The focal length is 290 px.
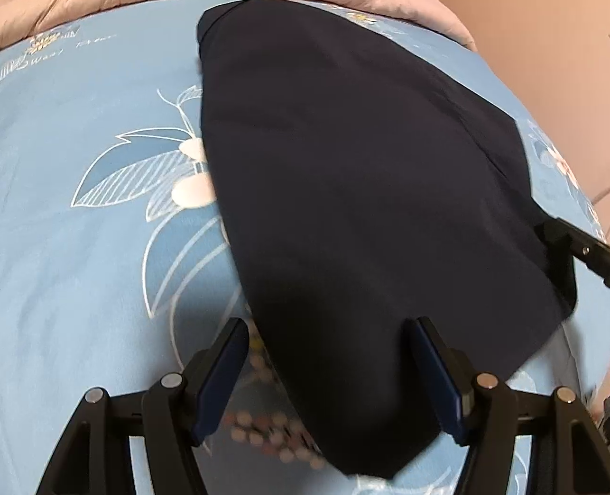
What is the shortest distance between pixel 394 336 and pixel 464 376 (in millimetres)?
41

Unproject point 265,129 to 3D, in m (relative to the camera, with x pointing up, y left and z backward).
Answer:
(0.068, 0.023, -0.156)

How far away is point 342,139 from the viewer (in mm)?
152

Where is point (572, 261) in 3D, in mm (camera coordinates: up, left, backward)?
(-10, -200, -149)

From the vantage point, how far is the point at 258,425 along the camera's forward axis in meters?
0.12

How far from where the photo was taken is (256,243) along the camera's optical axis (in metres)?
0.13

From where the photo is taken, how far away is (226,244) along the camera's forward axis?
161 mm

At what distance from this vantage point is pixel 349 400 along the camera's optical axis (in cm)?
10.2

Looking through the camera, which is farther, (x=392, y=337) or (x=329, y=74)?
(x=329, y=74)

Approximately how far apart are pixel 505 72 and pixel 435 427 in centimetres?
118.0

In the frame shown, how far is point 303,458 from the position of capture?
116 millimetres

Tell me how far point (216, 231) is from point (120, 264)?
0.06 meters

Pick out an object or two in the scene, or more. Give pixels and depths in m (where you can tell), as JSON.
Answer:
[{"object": "blue floral bedsheet", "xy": [48, 233]}, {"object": "dark navy garment", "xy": [361, 204], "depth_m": 0.137}]

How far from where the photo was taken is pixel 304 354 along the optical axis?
0.11 meters

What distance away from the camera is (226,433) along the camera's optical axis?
115 mm

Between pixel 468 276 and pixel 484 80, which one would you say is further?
pixel 484 80

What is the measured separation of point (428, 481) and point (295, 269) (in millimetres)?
149

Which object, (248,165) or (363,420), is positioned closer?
(363,420)
